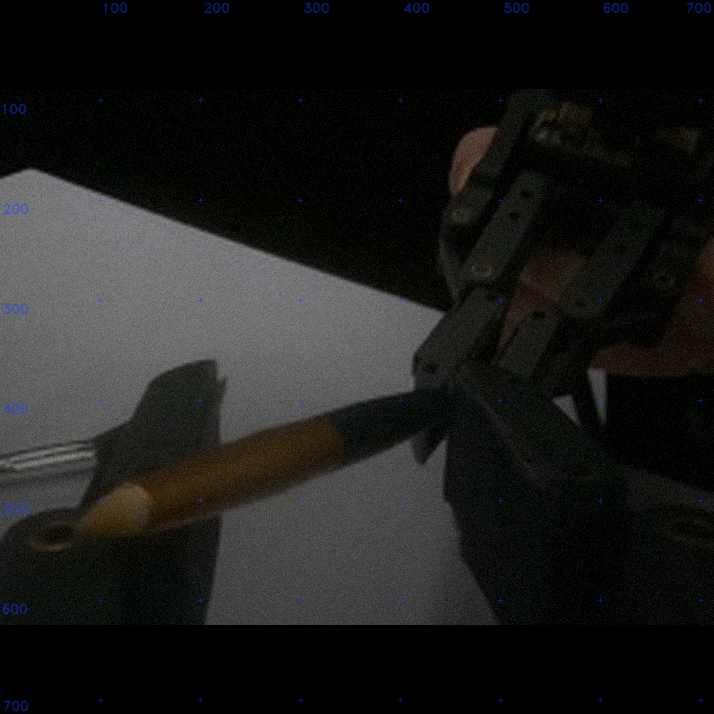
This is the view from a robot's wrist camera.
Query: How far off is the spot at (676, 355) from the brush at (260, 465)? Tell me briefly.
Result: Around 8.9 inches, point to point.
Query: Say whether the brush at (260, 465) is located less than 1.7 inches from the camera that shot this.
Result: No.
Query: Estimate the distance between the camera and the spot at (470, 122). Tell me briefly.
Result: Approximately 36.6 inches.
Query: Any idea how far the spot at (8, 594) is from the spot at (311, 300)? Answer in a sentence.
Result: The distance is about 17.7 inches.
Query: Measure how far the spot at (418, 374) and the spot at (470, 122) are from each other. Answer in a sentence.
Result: The distance is about 32.9 inches.
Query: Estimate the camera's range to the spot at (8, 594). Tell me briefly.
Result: About 2.4 inches from the camera.
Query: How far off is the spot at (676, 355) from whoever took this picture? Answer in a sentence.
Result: The camera is 10.2 inches from the spot at (676, 355).
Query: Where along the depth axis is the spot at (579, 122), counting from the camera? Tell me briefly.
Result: Depth: 8.4 inches.
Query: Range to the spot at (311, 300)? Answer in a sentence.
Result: Its depth is about 19.9 inches.
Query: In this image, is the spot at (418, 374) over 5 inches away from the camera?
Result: Yes.
